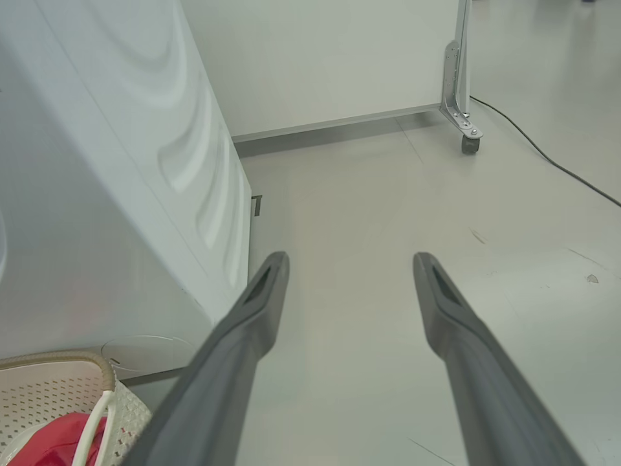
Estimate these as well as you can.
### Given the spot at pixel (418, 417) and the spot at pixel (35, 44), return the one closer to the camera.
spot at pixel (35, 44)

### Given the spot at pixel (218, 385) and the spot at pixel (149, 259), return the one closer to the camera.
spot at pixel (218, 385)

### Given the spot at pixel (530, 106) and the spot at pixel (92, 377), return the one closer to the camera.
spot at pixel (92, 377)

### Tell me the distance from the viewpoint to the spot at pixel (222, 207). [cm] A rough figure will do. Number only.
55

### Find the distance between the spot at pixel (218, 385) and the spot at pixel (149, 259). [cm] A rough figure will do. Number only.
29

